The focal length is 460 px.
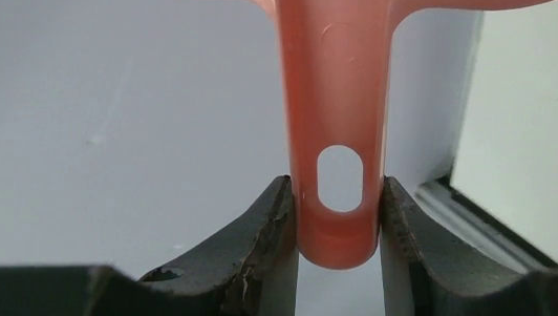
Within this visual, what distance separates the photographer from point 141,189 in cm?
39.0

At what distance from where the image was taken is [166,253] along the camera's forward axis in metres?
0.440

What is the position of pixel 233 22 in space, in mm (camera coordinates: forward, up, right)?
(343, 101, -33)

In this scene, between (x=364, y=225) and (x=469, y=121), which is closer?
(x=364, y=225)

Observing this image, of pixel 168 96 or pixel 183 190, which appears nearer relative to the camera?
pixel 168 96

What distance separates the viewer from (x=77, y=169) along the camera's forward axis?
35.7 centimetres

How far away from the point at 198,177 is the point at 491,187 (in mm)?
308

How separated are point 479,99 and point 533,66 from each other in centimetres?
7.7

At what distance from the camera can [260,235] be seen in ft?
0.306

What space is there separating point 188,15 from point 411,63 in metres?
0.242

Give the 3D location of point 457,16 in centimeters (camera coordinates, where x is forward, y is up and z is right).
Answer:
(43.7, 14.5, 18.4)

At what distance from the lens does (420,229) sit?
92 mm

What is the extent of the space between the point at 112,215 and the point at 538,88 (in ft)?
1.262

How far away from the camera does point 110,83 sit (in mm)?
333

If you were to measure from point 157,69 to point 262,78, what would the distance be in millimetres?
84

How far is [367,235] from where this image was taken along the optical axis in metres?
0.129

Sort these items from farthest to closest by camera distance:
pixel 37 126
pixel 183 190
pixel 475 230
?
pixel 475 230 > pixel 183 190 > pixel 37 126

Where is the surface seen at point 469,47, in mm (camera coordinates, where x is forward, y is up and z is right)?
(447, 115, 200)

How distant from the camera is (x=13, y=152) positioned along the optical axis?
1.090 feet

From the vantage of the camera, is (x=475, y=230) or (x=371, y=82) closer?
(x=371, y=82)

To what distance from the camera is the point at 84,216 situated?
0.381 m

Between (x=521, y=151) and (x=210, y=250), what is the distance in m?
0.420

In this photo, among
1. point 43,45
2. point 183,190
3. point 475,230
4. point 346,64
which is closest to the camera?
point 346,64
